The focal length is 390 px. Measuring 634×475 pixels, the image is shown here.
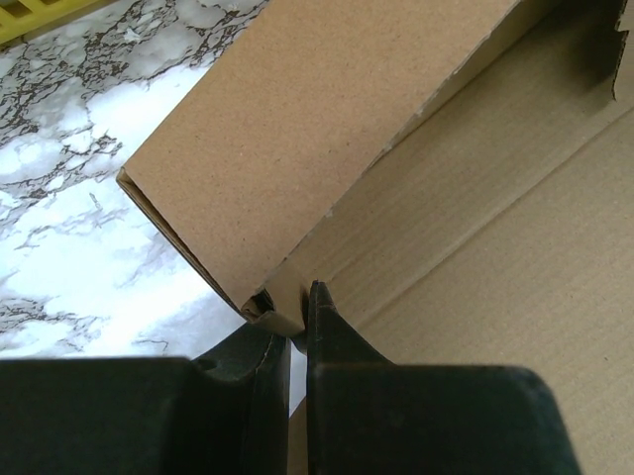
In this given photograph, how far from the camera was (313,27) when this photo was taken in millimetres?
85

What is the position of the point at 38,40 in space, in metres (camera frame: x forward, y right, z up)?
(0.196, -0.144, 0.103)

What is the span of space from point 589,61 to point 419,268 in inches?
4.54

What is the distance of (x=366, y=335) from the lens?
156 millimetres

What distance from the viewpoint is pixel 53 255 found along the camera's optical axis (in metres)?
0.191

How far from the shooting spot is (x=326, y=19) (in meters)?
0.085

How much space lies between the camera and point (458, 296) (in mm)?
155

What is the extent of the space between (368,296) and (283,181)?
8.9cm

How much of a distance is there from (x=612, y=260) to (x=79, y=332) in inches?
9.55

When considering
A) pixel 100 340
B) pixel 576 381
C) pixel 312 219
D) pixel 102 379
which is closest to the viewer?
pixel 102 379

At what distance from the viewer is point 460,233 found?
6.24 inches

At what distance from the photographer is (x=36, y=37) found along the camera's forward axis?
7.72 inches

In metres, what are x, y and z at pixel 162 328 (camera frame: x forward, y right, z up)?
(0.193, -0.078, -0.043)

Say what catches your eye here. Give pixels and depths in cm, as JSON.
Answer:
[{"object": "paper box", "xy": [297, 129], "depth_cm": 8.4}]

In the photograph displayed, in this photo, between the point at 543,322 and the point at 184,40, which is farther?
the point at 184,40

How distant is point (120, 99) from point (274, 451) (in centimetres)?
19.6

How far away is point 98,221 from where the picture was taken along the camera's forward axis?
0.194 m

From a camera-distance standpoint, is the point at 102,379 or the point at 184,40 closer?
the point at 102,379
